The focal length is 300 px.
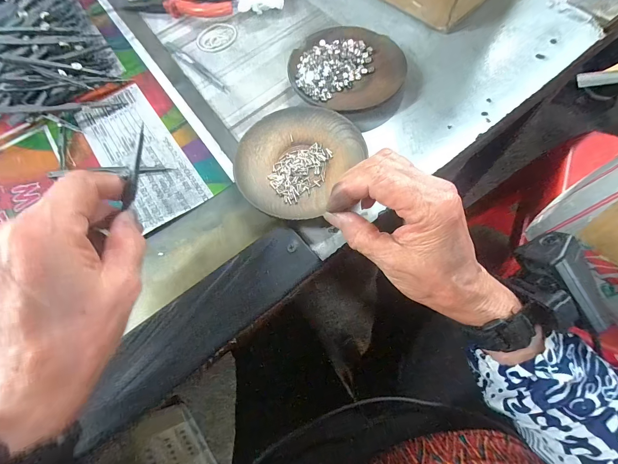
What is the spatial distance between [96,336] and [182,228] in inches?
4.90

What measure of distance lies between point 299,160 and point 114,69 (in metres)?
0.245

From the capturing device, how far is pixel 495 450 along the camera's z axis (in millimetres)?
264

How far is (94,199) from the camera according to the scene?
0.524 ft

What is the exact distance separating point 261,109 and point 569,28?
35.2cm

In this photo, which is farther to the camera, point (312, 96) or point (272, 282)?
point (312, 96)

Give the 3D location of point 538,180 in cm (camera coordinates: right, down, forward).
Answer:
(37.7, -8.5, 48.5)

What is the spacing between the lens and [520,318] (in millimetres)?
193

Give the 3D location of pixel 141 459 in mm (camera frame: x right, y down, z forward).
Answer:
(-313, 425, 553)

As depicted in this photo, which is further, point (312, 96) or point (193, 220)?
point (312, 96)

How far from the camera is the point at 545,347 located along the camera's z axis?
7.96 inches

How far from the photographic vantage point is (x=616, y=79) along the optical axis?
239 mm

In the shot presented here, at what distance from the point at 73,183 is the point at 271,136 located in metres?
0.166

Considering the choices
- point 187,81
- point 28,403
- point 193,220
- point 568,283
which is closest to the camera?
point 28,403

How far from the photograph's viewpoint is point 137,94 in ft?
1.036

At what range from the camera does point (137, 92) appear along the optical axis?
31.7 cm

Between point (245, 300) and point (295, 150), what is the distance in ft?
0.464

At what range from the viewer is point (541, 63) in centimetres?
31.1

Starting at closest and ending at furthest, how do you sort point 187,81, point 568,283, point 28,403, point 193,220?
point 28,403 → point 568,283 → point 193,220 → point 187,81

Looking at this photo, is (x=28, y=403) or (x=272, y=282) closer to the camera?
(x=28, y=403)

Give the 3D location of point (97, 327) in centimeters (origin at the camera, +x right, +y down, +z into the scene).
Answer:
(-10.2, 4.6, 14.4)

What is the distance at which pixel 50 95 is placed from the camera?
294 mm

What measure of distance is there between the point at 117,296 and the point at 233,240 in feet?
0.342
